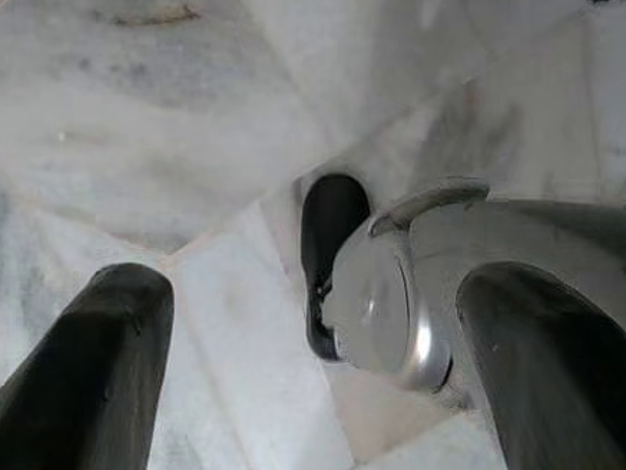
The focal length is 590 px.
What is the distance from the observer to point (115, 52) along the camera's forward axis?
0.592 metres

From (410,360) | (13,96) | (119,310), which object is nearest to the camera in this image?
(119,310)

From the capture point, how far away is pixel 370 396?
2.103 ft

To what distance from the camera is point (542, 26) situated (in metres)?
0.604

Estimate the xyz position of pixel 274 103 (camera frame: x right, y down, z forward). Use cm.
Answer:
(-4.1, -13.6, 60.6)

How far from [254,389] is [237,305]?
0.096 m

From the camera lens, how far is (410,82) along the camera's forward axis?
1.992 feet

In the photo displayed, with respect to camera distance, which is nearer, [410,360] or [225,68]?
[410,360]

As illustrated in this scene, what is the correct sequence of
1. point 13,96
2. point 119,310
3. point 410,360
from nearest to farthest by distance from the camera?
point 119,310
point 410,360
point 13,96

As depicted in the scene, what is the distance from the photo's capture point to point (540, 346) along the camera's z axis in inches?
3.06

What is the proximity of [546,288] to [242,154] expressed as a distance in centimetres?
54.3

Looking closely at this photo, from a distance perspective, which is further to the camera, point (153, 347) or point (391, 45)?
point (391, 45)

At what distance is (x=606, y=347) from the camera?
0.072m

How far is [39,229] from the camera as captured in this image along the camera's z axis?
613 mm

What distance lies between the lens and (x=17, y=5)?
58.1 centimetres

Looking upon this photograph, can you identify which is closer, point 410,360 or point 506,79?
point 410,360

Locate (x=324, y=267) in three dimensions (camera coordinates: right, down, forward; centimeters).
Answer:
(1.1, 3.4, 60.5)

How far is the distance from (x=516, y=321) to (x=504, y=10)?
592 millimetres

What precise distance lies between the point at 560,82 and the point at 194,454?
56.3cm

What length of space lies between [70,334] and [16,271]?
621 mm

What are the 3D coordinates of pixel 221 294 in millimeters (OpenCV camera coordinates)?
(-100, 65, 628)

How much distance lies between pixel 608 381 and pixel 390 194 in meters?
0.558

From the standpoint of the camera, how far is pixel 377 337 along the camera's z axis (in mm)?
293
